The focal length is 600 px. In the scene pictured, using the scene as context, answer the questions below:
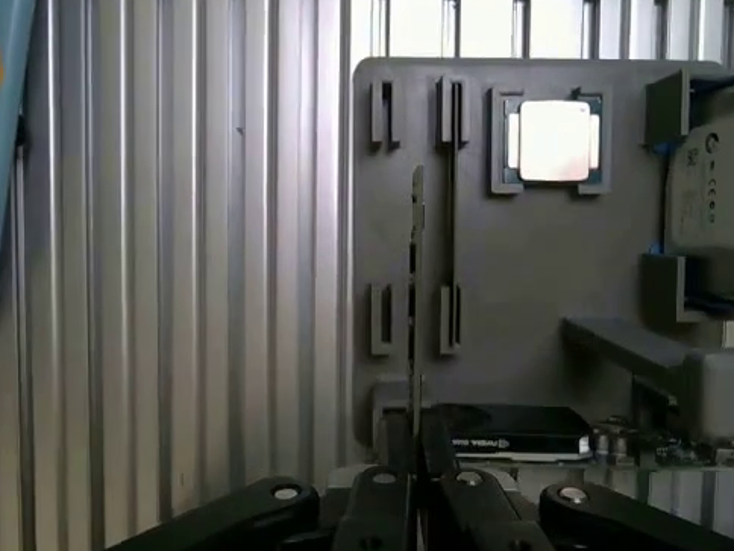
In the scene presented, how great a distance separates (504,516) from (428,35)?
0.957 feet

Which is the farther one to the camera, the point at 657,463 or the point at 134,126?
the point at 134,126

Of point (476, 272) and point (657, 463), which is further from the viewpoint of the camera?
point (476, 272)

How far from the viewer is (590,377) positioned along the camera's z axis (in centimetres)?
33.9

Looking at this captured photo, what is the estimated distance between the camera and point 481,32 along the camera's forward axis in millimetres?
331

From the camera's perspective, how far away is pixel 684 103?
0.954 feet

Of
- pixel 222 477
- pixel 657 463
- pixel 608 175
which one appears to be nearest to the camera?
pixel 657 463

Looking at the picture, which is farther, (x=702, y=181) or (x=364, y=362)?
(x=364, y=362)

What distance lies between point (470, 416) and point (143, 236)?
0.20 m

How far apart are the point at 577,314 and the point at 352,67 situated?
187 mm

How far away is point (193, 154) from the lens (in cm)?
33.1

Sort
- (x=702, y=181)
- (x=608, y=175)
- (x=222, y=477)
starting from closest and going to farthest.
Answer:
(x=702, y=181) < (x=608, y=175) < (x=222, y=477)

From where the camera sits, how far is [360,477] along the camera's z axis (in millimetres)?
111

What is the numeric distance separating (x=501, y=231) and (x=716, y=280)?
0.11m

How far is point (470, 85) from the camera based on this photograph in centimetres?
32.4

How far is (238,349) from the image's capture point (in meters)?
0.34

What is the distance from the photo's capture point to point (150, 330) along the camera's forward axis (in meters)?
0.34

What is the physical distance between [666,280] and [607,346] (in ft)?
0.20

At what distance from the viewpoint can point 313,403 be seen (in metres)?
0.34

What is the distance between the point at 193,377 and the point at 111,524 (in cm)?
9.8

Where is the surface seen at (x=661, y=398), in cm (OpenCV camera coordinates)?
(15.2, 6.4, 30.9)

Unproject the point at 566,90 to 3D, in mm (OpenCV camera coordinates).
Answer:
(110, -102, 326)

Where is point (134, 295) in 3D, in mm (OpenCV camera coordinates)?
(-131, 11, 335)
